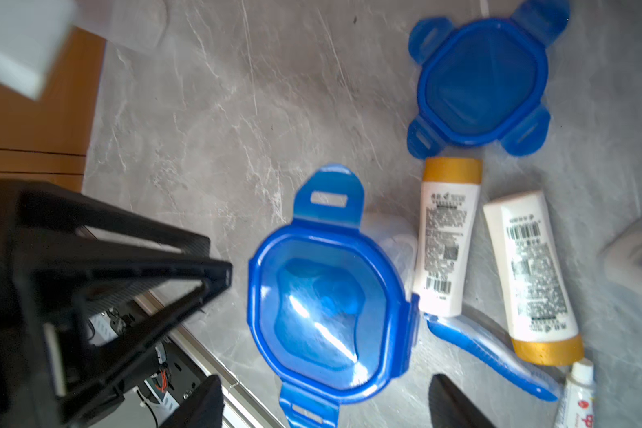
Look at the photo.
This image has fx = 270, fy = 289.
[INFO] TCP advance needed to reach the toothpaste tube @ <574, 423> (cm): 6.3
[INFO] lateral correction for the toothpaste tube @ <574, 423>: right
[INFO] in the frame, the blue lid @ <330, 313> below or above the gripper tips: above
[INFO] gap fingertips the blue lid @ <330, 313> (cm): 3.5
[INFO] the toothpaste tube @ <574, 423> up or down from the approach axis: down
